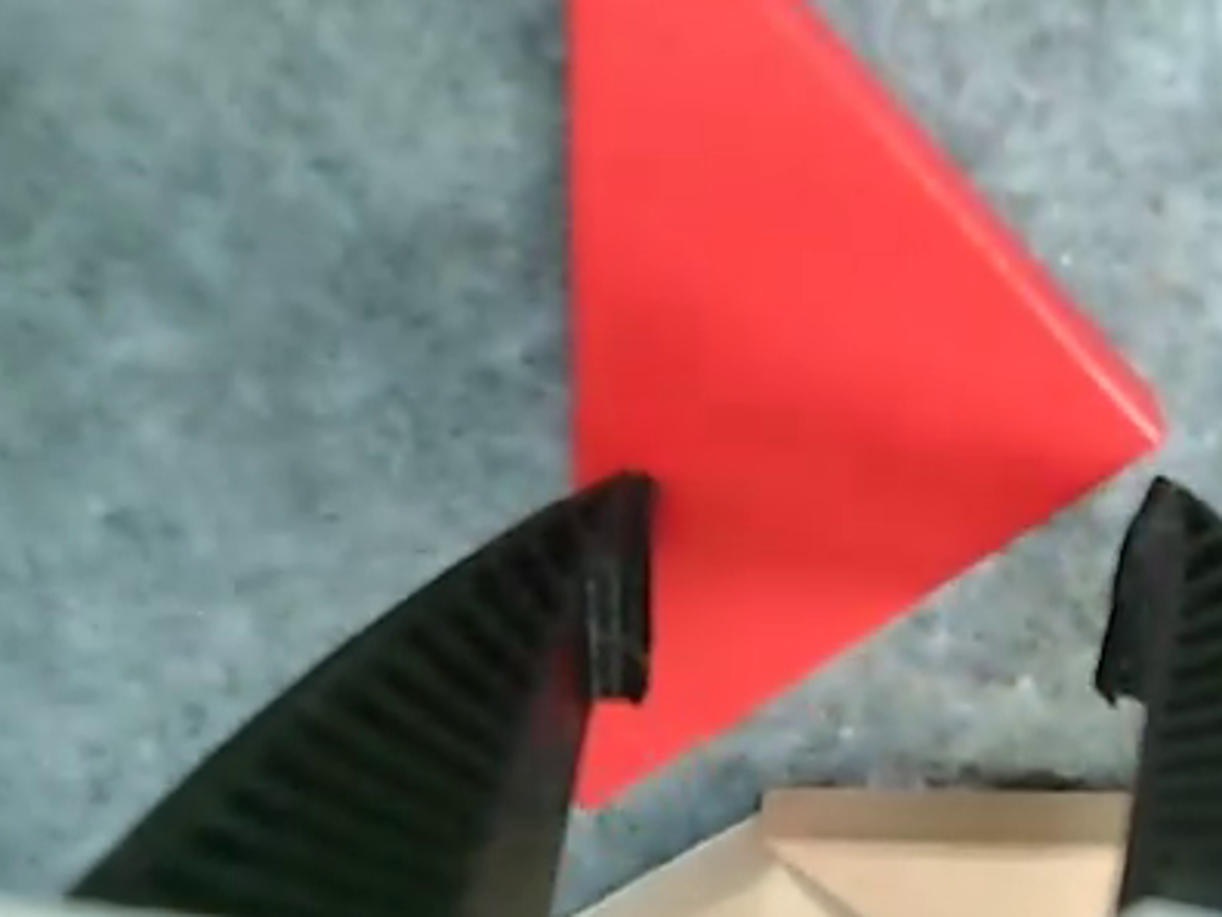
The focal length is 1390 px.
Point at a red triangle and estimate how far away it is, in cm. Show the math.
Position in the image: (859, 390)
Edge pixels: (570, 289), (1052, 278)
Size in pixels = sqrt((1052 - 570)^2 + (289 - 278)^2) = 482 px
Real size: about 4.0 cm
Distance = focal length * real size / size in pixels = 1390 * 4.0 / 482 = 11.5 cm
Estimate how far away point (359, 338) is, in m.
0.123
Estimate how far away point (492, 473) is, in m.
0.129
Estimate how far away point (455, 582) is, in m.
0.103
